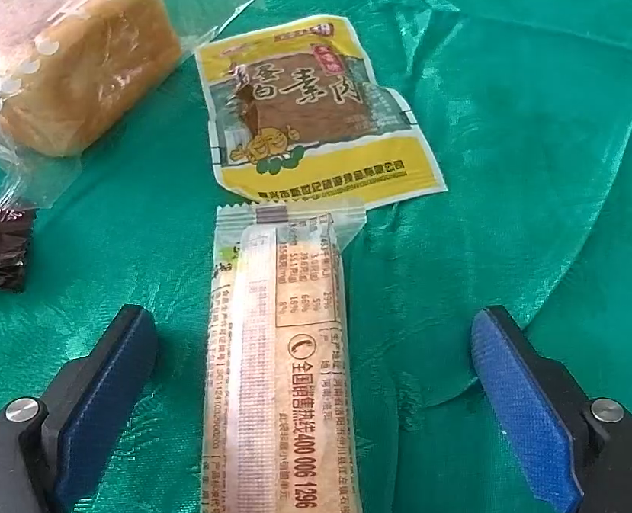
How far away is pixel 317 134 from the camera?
15.2cm

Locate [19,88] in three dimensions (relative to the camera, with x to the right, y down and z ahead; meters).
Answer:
(-0.085, -0.045, 0.109)

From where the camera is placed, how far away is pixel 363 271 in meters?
0.132

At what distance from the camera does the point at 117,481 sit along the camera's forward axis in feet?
0.336

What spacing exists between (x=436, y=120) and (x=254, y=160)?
0.068 meters

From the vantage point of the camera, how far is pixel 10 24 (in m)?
0.122

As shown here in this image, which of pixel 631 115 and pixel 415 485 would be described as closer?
pixel 415 485

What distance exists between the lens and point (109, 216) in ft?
0.463

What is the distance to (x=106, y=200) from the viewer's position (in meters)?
0.144

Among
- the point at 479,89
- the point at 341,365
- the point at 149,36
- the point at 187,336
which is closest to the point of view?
the point at 341,365

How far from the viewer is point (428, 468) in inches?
4.13

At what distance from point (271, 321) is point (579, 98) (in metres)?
0.158

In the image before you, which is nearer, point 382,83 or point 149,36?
point 149,36

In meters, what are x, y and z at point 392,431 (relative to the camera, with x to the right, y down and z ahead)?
(0.019, 0.044, 0.110)

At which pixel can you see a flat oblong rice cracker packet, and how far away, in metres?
(281,409), 0.096 metres

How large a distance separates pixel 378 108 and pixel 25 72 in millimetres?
118

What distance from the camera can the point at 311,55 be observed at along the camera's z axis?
0.567 ft

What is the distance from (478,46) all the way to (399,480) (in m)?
0.174
